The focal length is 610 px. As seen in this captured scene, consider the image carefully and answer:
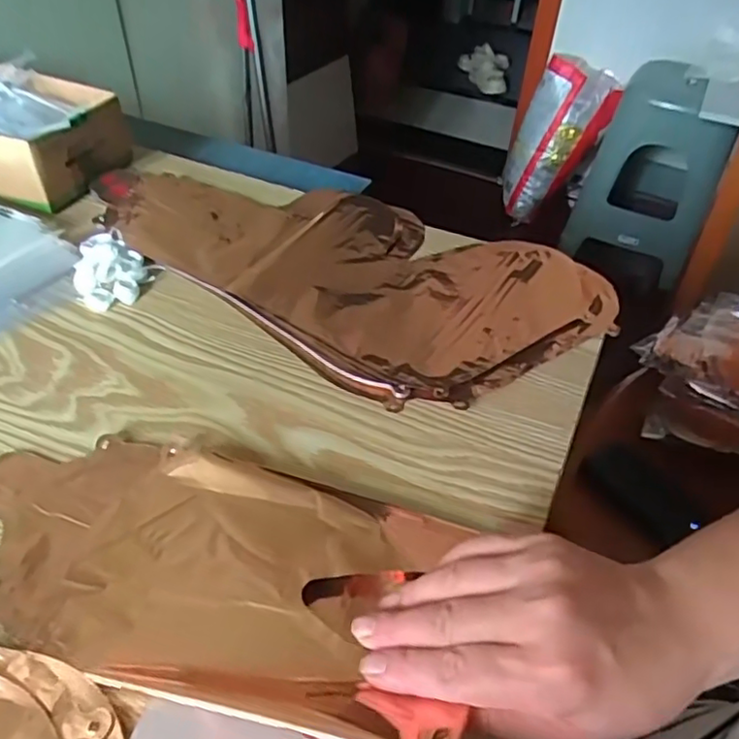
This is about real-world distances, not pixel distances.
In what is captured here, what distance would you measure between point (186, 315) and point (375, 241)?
190 millimetres

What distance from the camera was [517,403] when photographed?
0.426m

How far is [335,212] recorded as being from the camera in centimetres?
59.4

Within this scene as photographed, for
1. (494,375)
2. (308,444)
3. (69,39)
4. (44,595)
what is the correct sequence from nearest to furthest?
(44,595)
(308,444)
(494,375)
(69,39)

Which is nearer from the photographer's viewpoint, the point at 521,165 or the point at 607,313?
the point at 607,313

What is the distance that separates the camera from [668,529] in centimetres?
74.1

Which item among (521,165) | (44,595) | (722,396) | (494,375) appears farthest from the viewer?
(521,165)

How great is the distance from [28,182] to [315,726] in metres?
0.537

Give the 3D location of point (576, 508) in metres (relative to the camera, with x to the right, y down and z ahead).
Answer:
(0.262, 0.176, 0.776)

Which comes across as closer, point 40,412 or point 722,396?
point 40,412

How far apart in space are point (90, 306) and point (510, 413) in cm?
33.8

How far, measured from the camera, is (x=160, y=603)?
0.316 meters

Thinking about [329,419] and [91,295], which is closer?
[329,419]

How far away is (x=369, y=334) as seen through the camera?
0.476 meters

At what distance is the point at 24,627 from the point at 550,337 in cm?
38.9

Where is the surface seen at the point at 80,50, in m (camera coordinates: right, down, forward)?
(-0.497, -0.549, 1.054)

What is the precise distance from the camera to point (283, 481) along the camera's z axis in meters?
0.363

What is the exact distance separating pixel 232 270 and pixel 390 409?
21.3 cm

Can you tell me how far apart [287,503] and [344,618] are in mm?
75

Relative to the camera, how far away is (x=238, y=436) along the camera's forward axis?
0.401 metres

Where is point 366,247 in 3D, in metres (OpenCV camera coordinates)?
(-0.003, -0.112, 0.564)

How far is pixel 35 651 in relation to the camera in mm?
300

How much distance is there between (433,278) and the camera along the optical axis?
530mm
